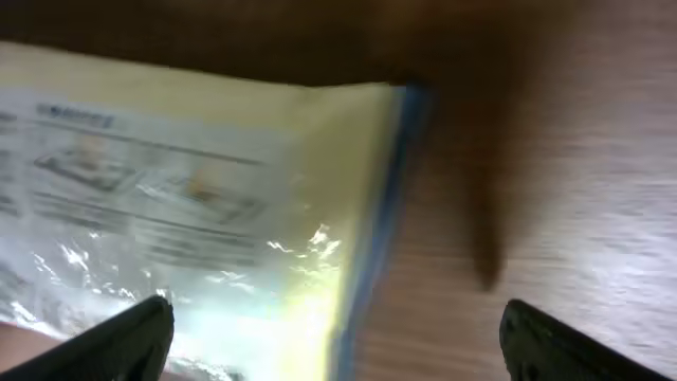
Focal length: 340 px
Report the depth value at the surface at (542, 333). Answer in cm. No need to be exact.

The surface at (542, 333) sits about 8 cm away.

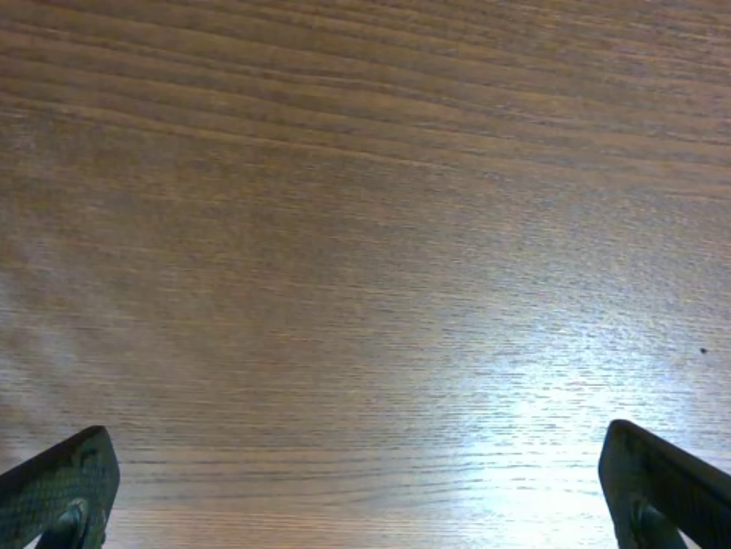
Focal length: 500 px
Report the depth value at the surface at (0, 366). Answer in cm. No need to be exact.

The surface at (0, 366) sits about 20 cm away.

